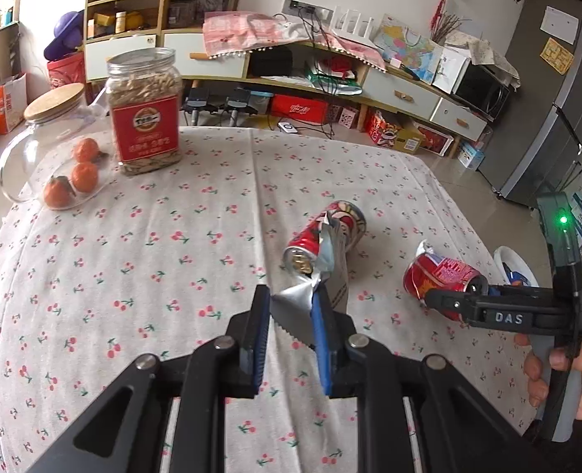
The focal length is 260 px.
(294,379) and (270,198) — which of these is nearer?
(294,379)

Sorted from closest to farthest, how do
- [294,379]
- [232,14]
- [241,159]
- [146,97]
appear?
[294,379], [146,97], [241,159], [232,14]

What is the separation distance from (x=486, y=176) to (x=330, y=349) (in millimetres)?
2003

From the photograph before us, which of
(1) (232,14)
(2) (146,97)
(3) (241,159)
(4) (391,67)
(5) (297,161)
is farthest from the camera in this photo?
(4) (391,67)

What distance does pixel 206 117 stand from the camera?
1025 millimetres

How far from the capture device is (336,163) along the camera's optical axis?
1.314 ft

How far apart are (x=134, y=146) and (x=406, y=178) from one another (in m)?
0.435

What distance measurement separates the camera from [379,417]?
0.147 ft

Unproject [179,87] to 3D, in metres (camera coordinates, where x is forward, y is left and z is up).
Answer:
(0.245, 0.131, 0.174)

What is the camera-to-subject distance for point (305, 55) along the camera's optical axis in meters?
1.035

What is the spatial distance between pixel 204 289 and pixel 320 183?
219 mm

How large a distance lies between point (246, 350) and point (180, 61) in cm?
116.2

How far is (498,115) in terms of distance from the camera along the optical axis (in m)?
1.207

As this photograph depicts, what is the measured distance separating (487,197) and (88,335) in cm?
185.6

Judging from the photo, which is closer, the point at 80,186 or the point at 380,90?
the point at 80,186

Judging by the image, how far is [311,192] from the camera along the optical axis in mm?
340

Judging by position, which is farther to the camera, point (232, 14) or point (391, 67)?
point (391, 67)

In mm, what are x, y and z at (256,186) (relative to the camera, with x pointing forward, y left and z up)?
(312, 43, 61)

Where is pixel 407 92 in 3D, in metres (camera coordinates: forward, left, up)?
(1.067, -0.600, 0.732)

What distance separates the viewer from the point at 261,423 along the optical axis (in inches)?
6.08

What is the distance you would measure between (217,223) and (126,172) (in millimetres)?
151

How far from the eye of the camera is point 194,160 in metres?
0.324

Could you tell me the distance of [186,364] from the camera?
0.227ft
